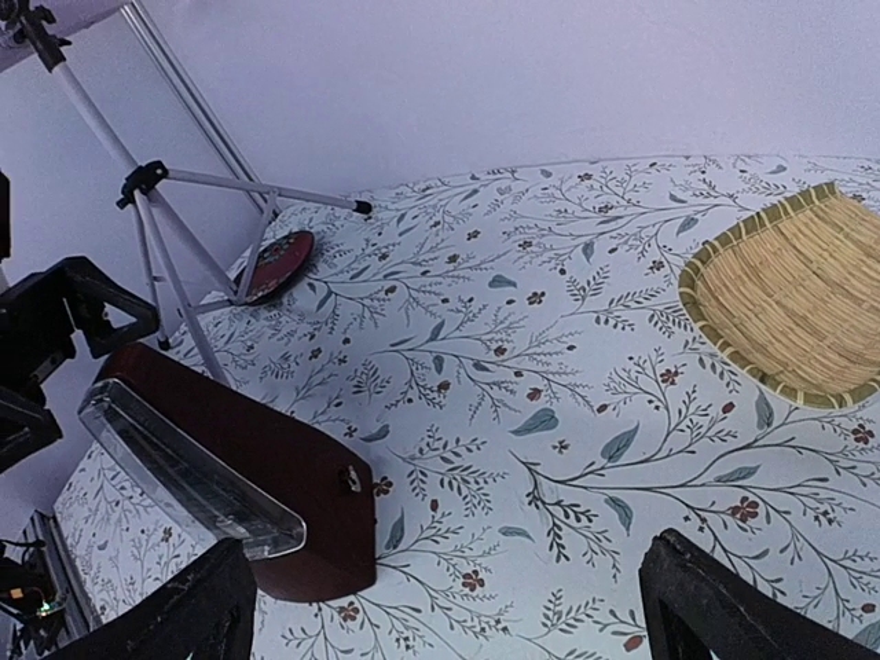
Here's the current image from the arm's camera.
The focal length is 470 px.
The off-center distance of the woven tray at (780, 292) from the gripper centerline is 0.243 m right.
In this image, the depth of the woven tray is roughly 0.276 m.
